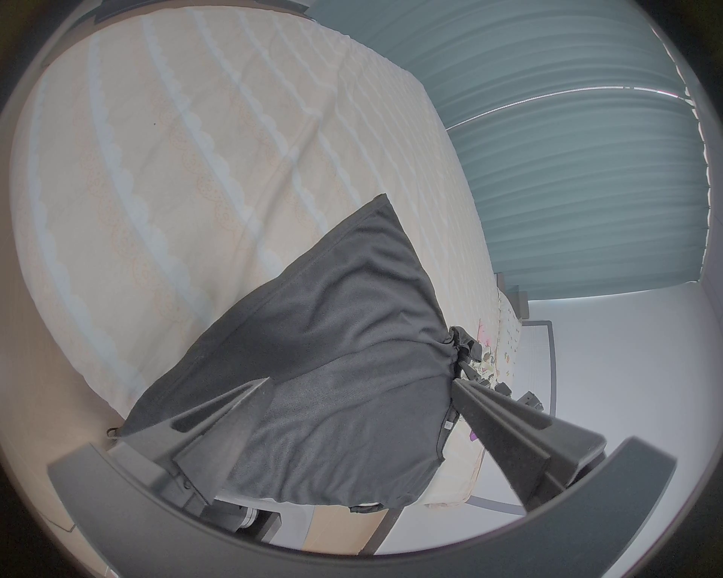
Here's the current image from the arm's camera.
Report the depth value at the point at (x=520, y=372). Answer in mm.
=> The depth is 1129 mm.
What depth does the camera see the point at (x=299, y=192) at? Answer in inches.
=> It's 7.4 in away.
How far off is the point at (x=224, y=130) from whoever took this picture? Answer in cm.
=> Looks like 12.6 cm.
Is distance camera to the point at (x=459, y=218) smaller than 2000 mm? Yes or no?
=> Yes
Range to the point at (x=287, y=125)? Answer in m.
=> Around 0.175 m.
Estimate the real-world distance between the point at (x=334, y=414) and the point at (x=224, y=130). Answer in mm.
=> 307 mm or so.
